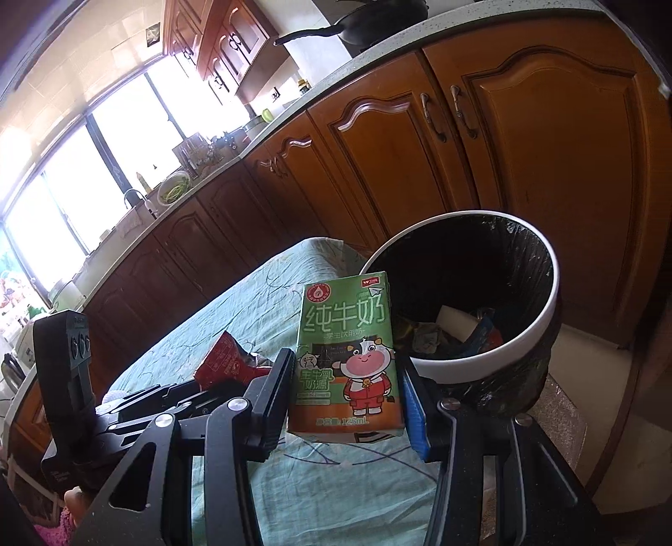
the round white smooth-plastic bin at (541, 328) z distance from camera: 140mm
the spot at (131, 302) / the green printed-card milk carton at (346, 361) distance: 1696mm
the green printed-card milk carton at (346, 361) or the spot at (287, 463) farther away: The spot at (287, 463)
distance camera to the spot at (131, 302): 1201mm
